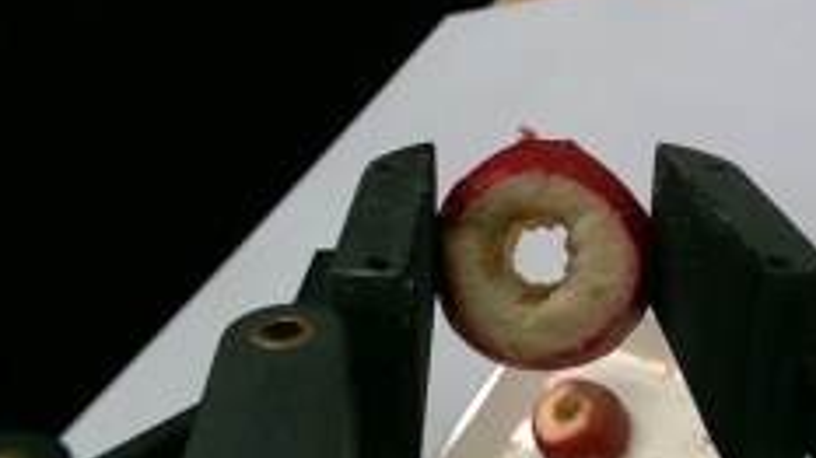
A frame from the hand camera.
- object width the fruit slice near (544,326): 0.022 m.
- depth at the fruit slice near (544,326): 0.082 m.
